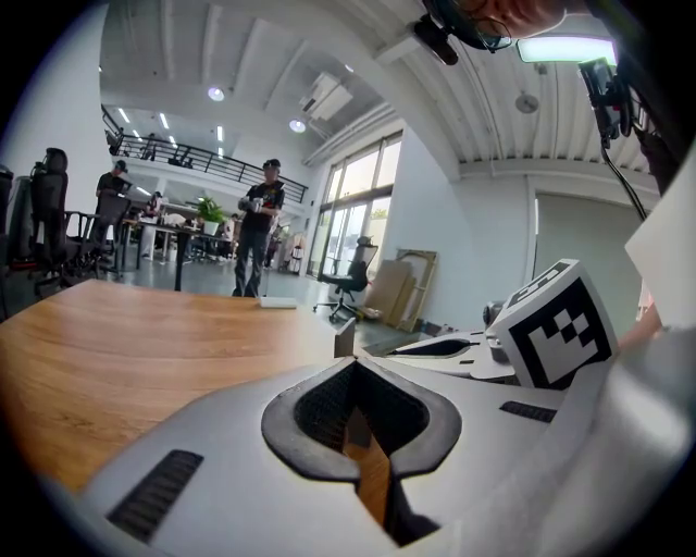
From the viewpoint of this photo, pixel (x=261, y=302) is 0.62 m away.
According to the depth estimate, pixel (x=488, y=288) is 1.64 m from the camera.
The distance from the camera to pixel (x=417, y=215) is 2.46 m.
